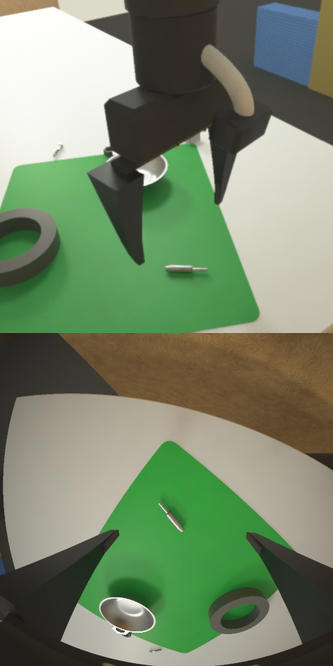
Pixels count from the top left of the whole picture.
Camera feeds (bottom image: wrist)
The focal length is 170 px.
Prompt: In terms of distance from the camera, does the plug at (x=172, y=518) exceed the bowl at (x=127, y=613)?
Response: no

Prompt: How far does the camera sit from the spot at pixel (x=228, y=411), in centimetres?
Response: 56.6 cm

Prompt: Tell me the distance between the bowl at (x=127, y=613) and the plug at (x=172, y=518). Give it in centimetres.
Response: 21.7 cm

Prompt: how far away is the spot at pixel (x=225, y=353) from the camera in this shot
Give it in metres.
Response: 0.235 m

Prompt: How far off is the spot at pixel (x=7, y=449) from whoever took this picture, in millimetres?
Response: 222 mm

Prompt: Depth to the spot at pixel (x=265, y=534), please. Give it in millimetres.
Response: 217 mm

